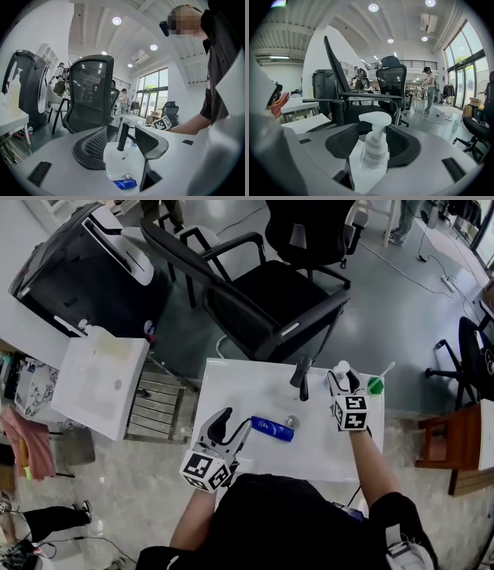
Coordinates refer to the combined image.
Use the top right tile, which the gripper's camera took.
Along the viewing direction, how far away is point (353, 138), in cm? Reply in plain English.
Judging by eye, point (353, 138) is 7.6 centimeters from the camera.
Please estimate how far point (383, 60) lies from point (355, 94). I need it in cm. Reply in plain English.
The estimated distance from point (355, 94) to point (383, 60) is 76.7 centimeters.
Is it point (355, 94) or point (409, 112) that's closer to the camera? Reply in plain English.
Between point (355, 94) and point (409, 112), the one closer to the camera is point (355, 94).
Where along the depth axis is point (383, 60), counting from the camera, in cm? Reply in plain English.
From the viewpoint of this photo, point (383, 60) is 74.5 centimeters away.
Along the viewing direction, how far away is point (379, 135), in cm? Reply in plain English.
Point (379, 135) appears at a camera distance of 8.7 centimeters.
